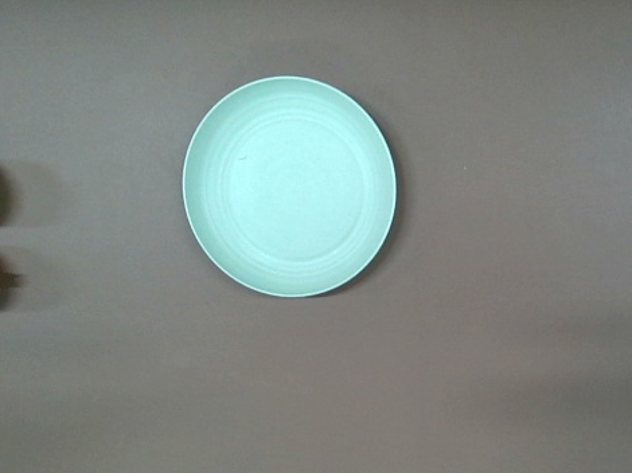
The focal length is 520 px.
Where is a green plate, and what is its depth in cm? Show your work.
Location: (289, 176)
Edge pixels: (289, 77), (289, 296)
Size in the image = 296 - 77 = 219 px
Real size ≈ 23.0 cm
Distance from the camera = focal length · real size / size in the image = 520 · 23.0 / 219 = 54.6 cm
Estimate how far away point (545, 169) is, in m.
0.549
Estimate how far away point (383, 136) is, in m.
0.554
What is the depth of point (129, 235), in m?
0.590
